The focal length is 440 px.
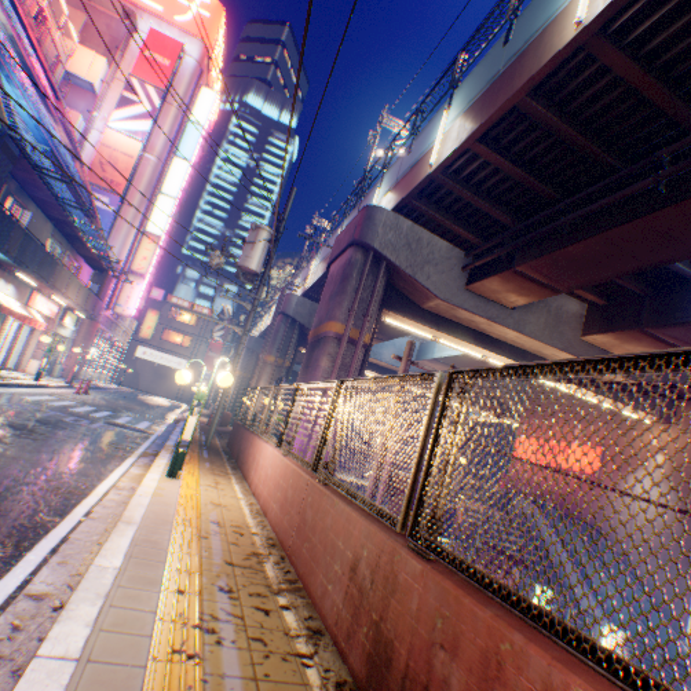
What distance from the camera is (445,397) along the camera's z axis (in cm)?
304

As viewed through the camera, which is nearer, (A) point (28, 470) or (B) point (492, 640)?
(B) point (492, 640)

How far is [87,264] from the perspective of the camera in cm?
2774

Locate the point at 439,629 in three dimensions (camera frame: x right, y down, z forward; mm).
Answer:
(517, 1559, 2354)

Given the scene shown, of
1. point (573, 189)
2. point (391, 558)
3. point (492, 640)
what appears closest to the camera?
point (492, 640)

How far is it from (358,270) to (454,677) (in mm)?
13566

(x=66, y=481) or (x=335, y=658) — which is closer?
(x=335, y=658)

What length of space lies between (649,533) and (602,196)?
55.0 ft

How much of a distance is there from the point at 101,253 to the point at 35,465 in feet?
68.8

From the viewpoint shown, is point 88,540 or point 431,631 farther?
point 88,540

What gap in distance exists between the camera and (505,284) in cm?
1457

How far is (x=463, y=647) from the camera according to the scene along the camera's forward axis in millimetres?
2151

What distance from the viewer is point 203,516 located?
612cm

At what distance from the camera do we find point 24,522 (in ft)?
15.5

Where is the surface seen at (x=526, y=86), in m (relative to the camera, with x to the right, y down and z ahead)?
(3.66, -5.23, 9.02)

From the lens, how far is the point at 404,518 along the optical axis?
3.02 m

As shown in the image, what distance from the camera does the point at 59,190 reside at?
1850 centimetres

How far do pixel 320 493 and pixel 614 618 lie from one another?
62.5ft

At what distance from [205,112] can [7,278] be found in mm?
26319

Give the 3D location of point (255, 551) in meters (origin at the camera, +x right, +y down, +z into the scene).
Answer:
(-1.09, 2.50, 5.27)

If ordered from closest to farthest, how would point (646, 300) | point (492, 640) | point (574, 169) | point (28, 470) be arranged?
1. point (492, 640)
2. point (28, 470)
3. point (574, 169)
4. point (646, 300)

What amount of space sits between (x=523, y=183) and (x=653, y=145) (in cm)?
285

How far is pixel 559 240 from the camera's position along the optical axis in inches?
462
